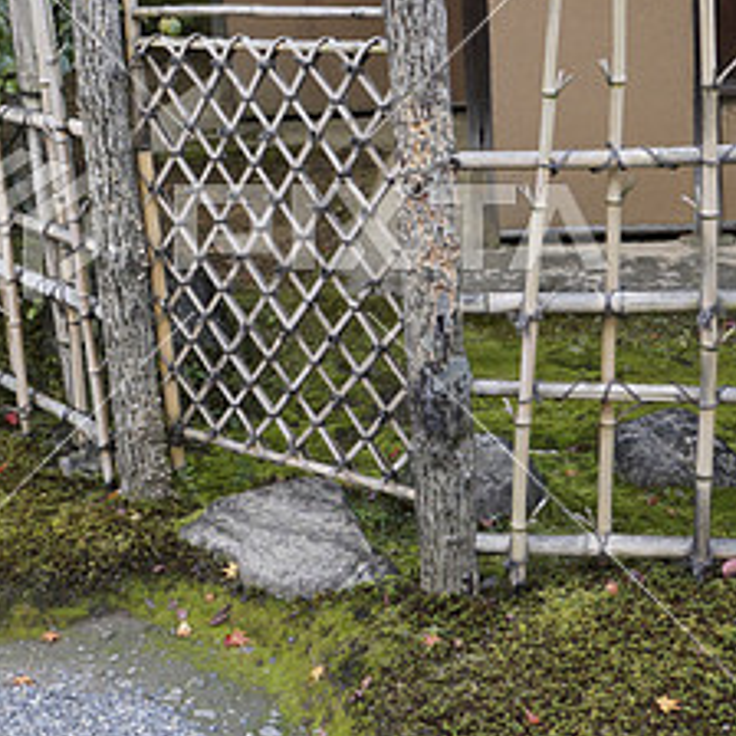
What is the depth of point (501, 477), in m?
3.998
